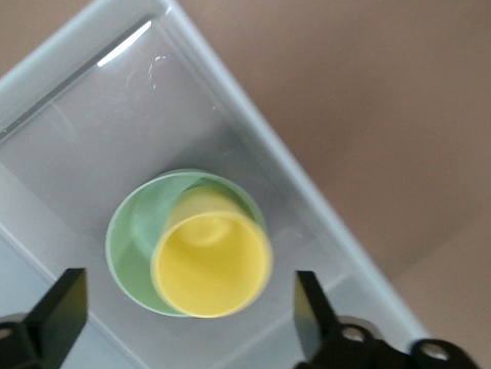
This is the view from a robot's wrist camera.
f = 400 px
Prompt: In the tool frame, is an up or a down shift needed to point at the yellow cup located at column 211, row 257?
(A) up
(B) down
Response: B

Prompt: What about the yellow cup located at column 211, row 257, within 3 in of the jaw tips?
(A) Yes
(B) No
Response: B

